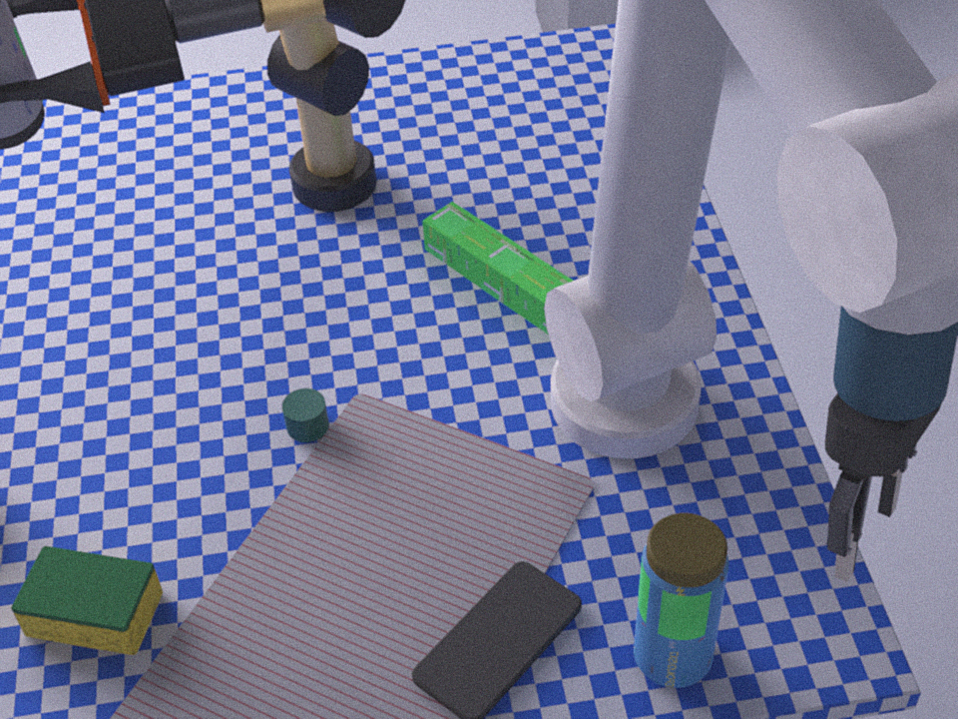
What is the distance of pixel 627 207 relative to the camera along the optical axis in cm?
101.9

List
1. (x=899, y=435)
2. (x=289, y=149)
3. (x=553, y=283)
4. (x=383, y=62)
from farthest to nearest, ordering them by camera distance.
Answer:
(x=383, y=62) → (x=289, y=149) → (x=553, y=283) → (x=899, y=435)

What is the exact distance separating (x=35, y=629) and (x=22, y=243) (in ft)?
1.635

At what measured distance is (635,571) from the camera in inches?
44.39

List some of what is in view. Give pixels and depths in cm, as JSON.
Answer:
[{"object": "phone", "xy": [496, 641], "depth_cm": 107.5}, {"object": "cap", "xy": [305, 414], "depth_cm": 121.5}]

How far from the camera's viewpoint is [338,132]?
1401 mm

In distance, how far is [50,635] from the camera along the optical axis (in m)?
1.092

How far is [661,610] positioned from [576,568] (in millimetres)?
160

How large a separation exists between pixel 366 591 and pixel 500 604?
0.366 feet

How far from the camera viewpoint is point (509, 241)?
135.0 cm

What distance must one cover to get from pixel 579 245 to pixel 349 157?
0.258 m

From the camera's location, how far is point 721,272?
1369 mm

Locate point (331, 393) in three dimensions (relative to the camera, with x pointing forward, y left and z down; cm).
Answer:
(127.4, 13.7, 3.2)

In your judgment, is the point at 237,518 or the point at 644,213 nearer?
the point at 644,213

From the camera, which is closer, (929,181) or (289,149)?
(929,181)

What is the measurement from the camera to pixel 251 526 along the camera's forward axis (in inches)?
46.16

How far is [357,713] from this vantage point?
1.046 meters

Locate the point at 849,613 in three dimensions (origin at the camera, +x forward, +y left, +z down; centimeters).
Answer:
(109.3, -29.6, 20.3)
